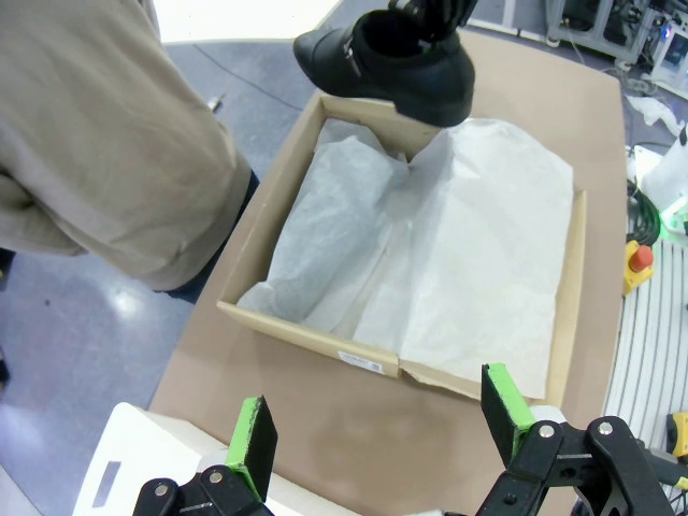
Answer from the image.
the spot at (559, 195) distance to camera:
488 mm
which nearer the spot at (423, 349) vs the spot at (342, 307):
the spot at (423, 349)
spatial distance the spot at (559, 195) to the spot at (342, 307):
347 mm
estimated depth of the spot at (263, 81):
2016 mm
